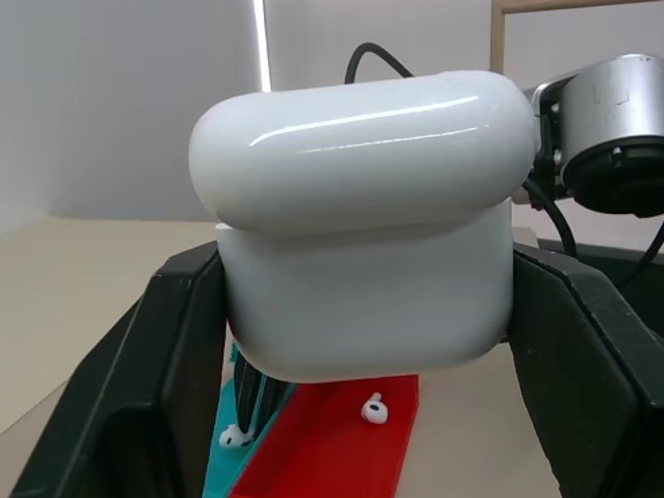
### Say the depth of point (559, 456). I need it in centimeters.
Approximately 7.6 cm

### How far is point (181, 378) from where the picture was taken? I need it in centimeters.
Approximately 6.6 cm

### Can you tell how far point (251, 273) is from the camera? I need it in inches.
Approximately 3.5 in

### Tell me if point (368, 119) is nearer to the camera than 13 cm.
Yep

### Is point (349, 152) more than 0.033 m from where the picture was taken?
Yep

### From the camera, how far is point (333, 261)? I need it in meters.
Approximately 0.088 m

